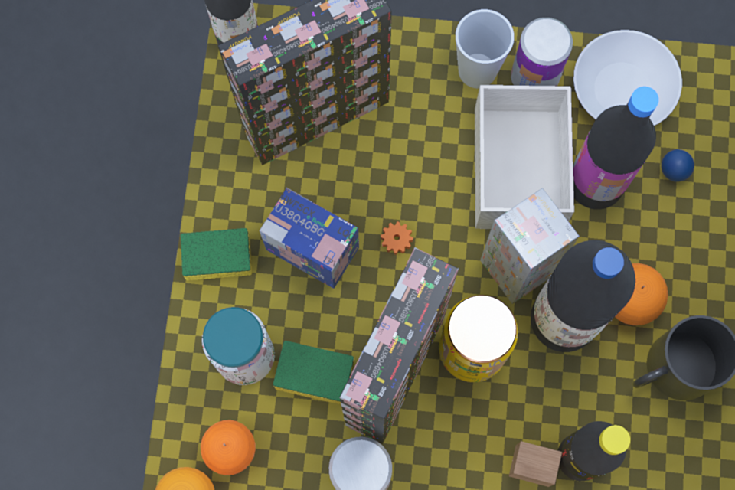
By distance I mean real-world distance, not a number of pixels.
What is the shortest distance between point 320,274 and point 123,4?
3.390 ft

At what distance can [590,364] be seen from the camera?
5.075ft

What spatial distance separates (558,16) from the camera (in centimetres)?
232.4

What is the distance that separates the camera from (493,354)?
1.41 metres

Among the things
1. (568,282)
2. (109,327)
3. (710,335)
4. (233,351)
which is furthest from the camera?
(109,327)

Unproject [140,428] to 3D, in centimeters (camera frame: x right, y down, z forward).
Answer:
(-40.2, 32.4, 212.9)

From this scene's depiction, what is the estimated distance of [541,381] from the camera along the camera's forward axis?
5.058 ft

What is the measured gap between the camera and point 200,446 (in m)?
1.49

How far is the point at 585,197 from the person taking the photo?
157.0 centimetres

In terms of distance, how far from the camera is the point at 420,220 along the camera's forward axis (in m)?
1.60

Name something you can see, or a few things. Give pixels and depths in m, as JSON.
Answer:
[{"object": "box", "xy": [309, 72], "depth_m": 1.409}, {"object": "cup", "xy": [482, 44], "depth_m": 1.628}]

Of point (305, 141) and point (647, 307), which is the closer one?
point (647, 307)

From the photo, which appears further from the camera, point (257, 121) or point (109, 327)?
point (109, 327)

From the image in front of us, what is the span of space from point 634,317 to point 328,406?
15.80 inches

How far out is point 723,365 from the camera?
1.50 meters

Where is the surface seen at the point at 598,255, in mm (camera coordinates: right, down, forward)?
(242, 11, 1263)

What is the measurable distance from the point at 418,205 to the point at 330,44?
31.5 centimetres

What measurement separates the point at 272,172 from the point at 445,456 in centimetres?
43.9
